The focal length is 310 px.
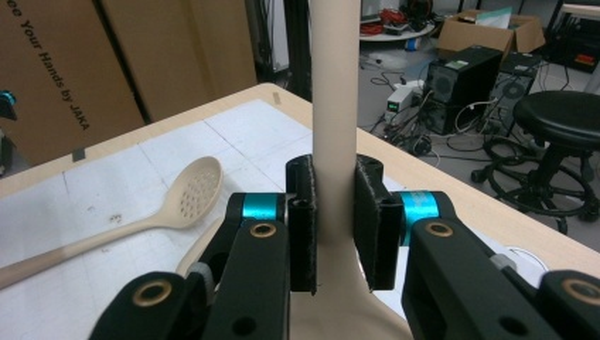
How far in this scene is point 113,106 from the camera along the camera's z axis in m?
1.742

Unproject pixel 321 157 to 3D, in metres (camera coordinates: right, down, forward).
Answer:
(0.006, -0.003, 0.092)

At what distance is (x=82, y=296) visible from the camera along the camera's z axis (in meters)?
0.329

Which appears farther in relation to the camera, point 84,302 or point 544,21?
point 544,21

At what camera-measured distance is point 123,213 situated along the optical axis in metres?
0.425

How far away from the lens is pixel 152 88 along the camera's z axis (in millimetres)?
1740

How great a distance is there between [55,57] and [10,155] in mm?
719

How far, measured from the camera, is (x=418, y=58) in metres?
2.514

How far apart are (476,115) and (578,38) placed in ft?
4.272

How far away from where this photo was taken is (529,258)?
12.89 inches

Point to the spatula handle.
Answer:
[334, 91]

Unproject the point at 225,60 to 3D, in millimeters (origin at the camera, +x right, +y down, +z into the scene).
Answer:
(-468, -685, 1928)

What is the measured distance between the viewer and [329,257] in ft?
0.318

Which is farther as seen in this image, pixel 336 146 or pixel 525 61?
pixel 525 61

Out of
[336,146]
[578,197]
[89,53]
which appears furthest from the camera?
[89,53]

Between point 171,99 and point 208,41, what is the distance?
408mm

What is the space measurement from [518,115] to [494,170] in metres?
0.473

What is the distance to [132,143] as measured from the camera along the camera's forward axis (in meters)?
0.587
